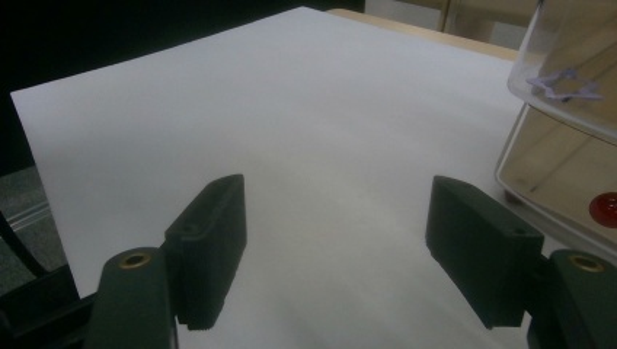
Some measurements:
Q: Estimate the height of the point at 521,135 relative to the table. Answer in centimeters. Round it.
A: 6 cm
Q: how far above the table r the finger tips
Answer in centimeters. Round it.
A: 10 cm
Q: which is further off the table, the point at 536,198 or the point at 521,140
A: The point at 521,140
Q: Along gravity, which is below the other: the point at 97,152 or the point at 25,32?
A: The point at 97,152
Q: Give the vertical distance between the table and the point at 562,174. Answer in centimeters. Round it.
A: 5 cm
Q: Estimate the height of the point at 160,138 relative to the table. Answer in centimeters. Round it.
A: 0 cm
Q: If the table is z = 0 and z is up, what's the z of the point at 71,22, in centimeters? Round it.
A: 3 cm
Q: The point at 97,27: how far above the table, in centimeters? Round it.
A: 2 cm
